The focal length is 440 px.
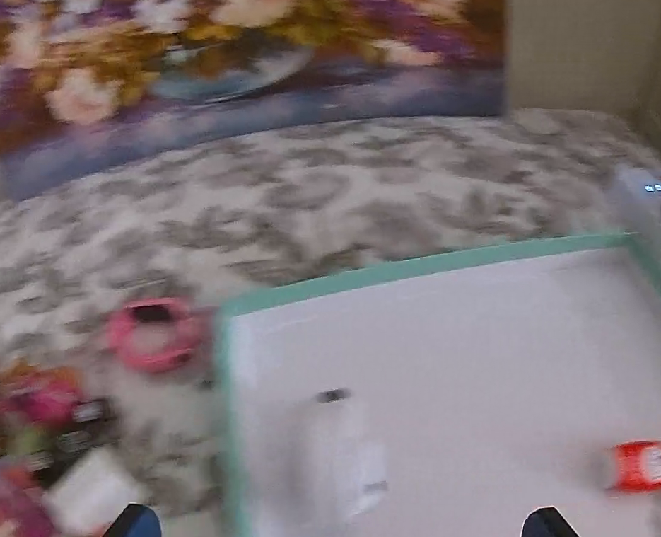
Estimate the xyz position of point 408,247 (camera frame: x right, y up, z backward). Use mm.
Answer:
(55, 16, -305)

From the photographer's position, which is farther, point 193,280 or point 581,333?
point 193,280

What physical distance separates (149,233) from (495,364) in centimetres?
28.9

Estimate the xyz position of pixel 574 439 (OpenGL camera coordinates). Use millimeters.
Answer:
(135, -86, -197)

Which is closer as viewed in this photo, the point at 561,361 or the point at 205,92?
the point at 561,361

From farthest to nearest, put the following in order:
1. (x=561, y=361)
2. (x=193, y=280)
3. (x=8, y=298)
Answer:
(x=8, y=298), (x=193, y=280), (x=561, y=361)

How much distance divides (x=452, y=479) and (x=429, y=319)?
98mm

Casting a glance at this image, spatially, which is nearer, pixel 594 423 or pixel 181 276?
pixel 594 423

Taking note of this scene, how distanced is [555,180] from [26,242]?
52.6cm

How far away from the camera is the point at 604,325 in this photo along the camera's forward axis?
0.24m

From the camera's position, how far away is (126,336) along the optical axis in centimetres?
27.1

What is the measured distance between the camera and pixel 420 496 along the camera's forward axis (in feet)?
0.61

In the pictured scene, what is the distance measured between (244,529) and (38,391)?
0.523 ft

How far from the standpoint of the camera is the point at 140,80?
1.302ft

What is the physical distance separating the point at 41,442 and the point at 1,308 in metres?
0.18

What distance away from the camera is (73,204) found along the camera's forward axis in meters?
0.41

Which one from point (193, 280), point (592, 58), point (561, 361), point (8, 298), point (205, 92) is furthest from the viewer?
point (592, 58)

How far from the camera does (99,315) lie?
0.30 m

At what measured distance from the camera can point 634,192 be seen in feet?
1.00

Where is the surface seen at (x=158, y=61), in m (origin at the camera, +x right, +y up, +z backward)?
(-0.171, 0.223, -0.386)

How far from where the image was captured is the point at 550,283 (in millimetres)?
270

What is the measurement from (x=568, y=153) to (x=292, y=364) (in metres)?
0.35

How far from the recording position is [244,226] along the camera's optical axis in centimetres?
33.9
